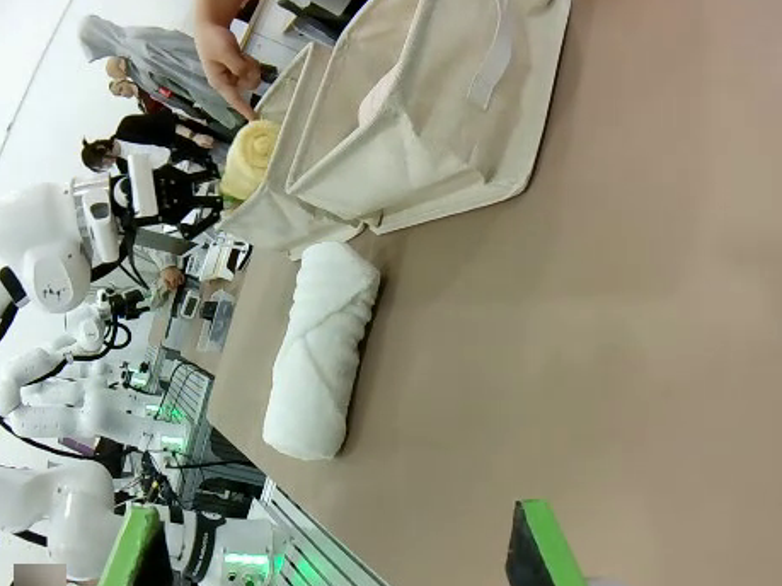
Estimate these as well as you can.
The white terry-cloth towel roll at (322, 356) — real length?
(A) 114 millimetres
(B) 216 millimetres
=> B
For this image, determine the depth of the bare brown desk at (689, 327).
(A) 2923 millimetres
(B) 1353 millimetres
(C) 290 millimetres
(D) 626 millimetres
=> C
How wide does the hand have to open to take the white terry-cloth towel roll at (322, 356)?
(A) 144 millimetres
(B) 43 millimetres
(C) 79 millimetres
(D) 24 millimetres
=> C
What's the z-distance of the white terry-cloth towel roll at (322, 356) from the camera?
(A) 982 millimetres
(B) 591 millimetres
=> B
